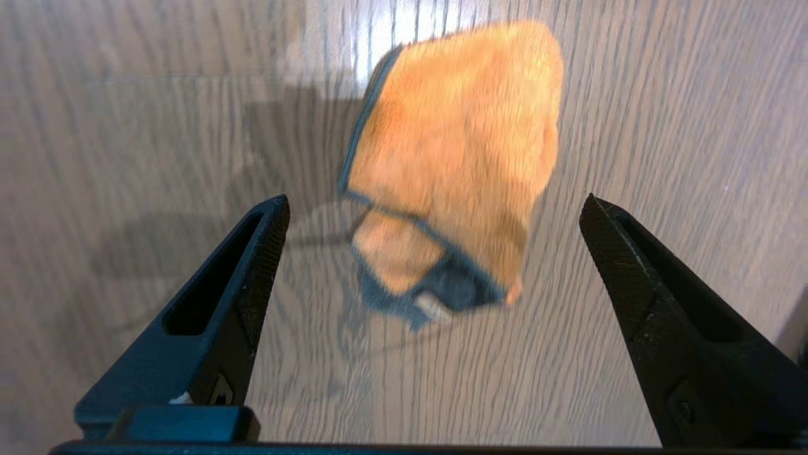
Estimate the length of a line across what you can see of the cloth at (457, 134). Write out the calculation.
Actual size ≈ 18.2 cm
Edge pixels: (407, 321), (487, 25)
Apparent size = √((487 - 407)² + (321 - 25)²) = 307 px
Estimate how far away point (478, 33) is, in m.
0.200
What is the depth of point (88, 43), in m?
0.184
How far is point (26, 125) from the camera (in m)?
0.194
